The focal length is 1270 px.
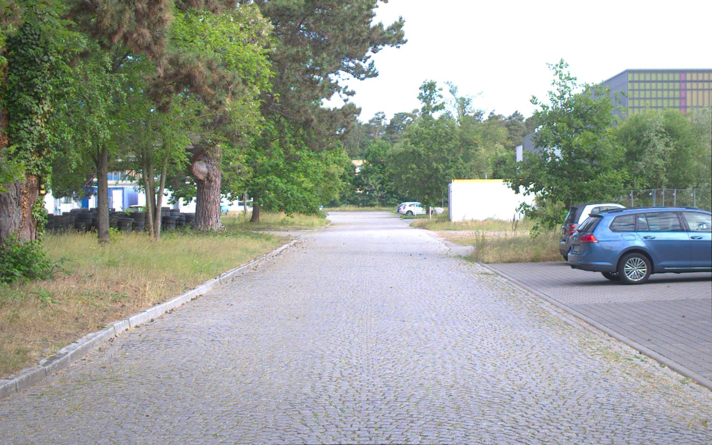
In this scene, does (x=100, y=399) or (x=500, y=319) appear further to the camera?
(x=500, y=319)

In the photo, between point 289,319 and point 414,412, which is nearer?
point 414,412

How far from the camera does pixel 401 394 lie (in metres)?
10.3

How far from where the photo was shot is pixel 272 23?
3754 cm

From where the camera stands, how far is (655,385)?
11.3 m

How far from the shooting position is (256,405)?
387 inches

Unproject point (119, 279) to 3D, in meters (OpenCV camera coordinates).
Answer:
(-3.81, 0.99, 20.72)

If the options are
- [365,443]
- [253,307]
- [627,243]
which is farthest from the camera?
[627,243]

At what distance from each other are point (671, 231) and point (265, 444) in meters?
17.7

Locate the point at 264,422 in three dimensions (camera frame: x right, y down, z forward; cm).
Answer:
(-62, 143, 895)

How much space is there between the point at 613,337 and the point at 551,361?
3.45 meters

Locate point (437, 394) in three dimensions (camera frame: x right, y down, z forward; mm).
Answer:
(683, 1424, 10305)

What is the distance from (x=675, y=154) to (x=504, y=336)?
193 feet

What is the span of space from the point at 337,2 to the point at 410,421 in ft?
102

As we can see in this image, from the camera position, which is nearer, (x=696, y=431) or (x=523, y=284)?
(x=696, y=431)

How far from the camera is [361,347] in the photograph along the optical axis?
13673 mm

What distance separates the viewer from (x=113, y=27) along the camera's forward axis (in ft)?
68.5

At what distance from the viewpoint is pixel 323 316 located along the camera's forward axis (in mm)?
17519

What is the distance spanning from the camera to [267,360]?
1255 centimetres

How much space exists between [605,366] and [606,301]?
9018 mm

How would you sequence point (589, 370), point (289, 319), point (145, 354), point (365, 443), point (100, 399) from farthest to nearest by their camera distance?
point (289, 319) > point (145, 354) > point (589, 370) > point (100, 399) > point (365, 443)

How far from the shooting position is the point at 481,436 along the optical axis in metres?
8.48

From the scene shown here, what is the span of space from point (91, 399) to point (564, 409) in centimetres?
381
